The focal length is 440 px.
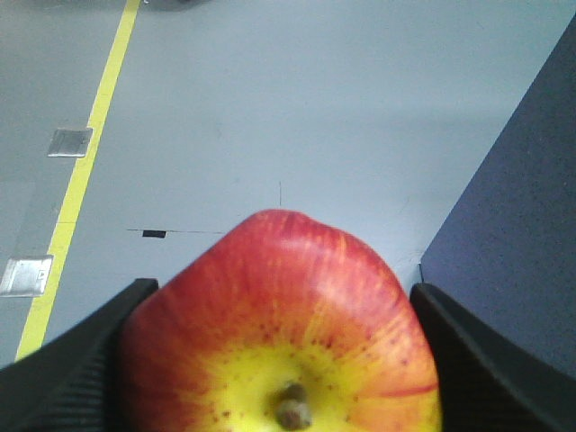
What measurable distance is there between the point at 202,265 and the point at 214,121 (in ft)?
4.506

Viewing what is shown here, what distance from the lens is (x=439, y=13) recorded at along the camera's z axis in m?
1.697

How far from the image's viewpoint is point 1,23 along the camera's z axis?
5.595 ft

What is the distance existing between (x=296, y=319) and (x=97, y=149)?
1425mm

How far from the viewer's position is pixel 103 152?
1.373 metres

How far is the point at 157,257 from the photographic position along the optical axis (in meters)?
1.189

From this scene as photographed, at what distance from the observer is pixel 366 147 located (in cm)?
137.1

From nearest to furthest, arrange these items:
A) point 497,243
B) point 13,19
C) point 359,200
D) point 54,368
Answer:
point 54,368 → point 497,243 → point 359,200 → point 13,19

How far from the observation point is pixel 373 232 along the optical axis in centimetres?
121.6

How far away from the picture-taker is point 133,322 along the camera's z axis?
0.343ft

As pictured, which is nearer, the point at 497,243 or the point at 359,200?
the point at 497,243

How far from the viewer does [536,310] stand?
0.610 metres

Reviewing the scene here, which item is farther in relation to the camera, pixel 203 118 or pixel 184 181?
pixel 203 118

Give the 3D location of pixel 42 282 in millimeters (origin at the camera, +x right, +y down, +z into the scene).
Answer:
(-630, 204, 1159)

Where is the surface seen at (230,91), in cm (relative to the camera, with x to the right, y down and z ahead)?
(-18.7, -37.7, 149.7)

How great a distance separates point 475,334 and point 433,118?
1.426 metres

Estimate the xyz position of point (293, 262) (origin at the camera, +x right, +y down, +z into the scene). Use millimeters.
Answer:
(2, 13, 100)

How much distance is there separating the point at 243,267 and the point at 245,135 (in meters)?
1.326

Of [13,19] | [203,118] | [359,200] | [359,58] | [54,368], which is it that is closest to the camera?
[54,368]

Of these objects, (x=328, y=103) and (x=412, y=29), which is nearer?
(x=328, y=103)

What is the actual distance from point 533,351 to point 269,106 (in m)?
1.066

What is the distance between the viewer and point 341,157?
1352mm

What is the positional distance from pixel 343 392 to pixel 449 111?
1.483m
